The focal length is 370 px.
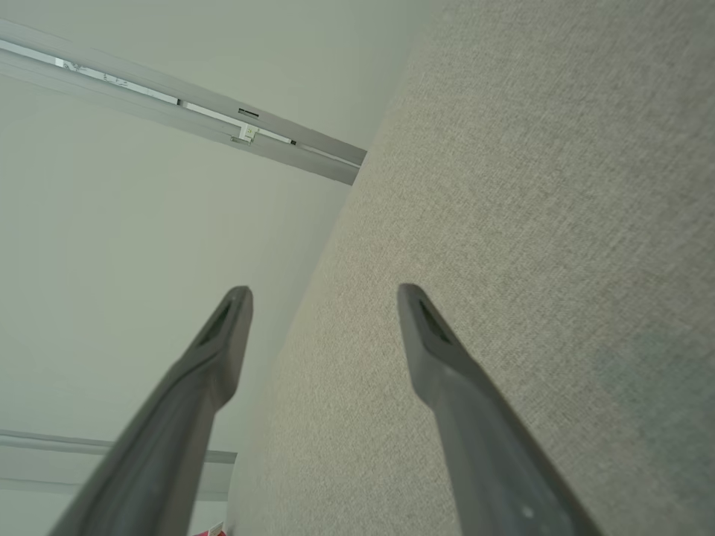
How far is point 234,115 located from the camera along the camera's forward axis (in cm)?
62.7

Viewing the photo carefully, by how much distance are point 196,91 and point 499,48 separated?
0.535 m

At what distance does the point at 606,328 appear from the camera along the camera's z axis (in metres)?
0.144

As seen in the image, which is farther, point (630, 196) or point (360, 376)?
point (360, 376)

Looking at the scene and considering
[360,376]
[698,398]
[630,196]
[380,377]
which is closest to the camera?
[698,398]

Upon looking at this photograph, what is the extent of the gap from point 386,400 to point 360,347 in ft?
0.175

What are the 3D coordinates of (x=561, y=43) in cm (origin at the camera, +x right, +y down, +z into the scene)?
(10.1, -11.2, 19.2)

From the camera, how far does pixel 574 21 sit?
0.188m

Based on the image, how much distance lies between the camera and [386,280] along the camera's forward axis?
281mm

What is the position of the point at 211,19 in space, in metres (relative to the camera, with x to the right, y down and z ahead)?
(-0.227, -0.392, 0.541)

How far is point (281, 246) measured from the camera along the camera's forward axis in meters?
0.786

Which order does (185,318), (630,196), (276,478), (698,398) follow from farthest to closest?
(185,318) > (276,478) > (630,196) > (698,398)

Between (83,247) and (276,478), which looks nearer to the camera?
(276,478)

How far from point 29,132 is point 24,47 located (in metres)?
0.136

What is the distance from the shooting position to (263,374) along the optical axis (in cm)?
98.6

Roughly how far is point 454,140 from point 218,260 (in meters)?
0.638

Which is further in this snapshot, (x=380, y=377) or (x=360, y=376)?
(x=360, y=376)

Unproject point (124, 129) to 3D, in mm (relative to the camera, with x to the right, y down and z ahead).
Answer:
(-410, -244, 592)

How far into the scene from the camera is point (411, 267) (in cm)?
25.6

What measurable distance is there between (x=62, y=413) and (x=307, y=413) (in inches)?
37.89

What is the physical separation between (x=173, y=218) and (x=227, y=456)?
861 mm

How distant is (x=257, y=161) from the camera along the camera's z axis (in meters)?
0.679

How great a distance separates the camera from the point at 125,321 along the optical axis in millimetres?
796
